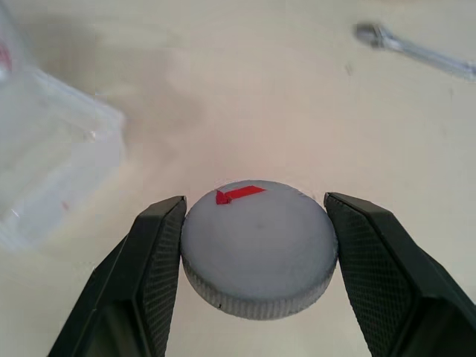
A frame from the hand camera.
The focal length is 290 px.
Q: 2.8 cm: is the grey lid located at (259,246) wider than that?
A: Yes
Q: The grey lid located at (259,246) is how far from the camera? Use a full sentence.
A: The camera sees the grey lid located at (259,246) at a depth of 0.085 m.
